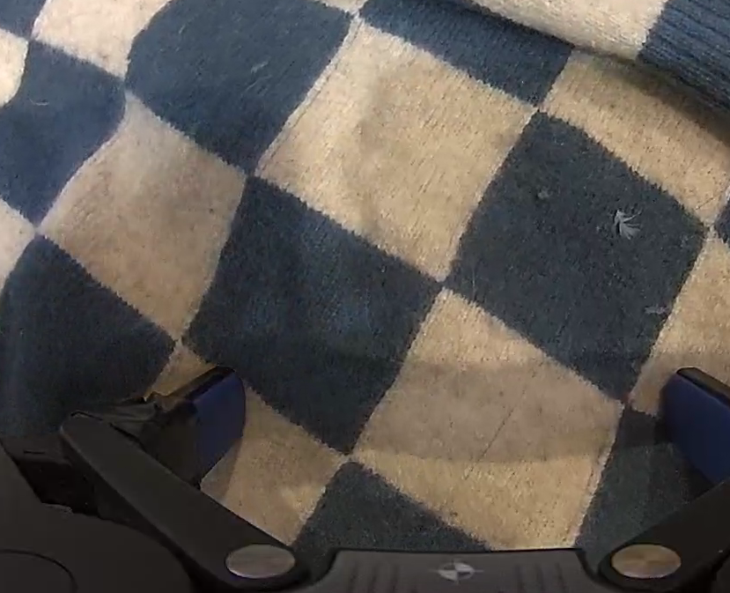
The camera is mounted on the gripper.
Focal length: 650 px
Point (682, 534) lies at roughly 60mm from the camera.
Point (508, 224) is at a depth of 142mm.
Relative to the camera, the checkered sweater at (314, 129) sits at a depth of 155mm.
Seen from the camera, point (37, 163) lies at a depth of 173mm.
Relative to the camera, point (74, 155) sits at a depth of 170mm.
The distance from the camera to point (152, 488) is 75mm.
